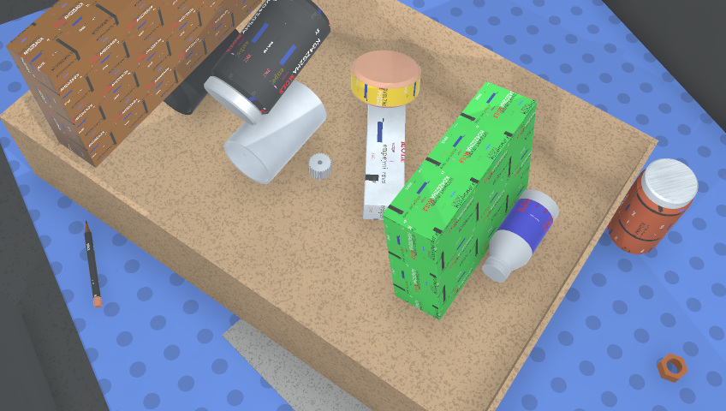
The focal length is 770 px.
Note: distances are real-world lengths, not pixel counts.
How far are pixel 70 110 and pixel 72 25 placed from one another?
0.273ft

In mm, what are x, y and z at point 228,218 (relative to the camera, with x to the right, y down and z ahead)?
(-160, 16, 917)

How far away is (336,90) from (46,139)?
0.361m

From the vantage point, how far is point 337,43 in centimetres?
105.6

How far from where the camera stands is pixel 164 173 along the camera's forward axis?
0.944 meters

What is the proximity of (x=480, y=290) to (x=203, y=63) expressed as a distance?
43.3 cm

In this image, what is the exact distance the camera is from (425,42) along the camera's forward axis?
0.959 metres

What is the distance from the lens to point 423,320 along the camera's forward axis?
864 millimetres

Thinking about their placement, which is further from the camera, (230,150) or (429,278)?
(230,150)

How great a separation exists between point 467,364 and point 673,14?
21.41 inches

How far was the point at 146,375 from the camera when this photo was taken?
0.824 m

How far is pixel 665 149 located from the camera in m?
0.995

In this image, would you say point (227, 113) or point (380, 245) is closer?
point (380, 245)

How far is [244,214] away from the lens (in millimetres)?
921

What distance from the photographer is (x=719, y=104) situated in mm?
1009

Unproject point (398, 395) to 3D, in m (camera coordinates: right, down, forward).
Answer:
(0.033, 0.176, 0.717)
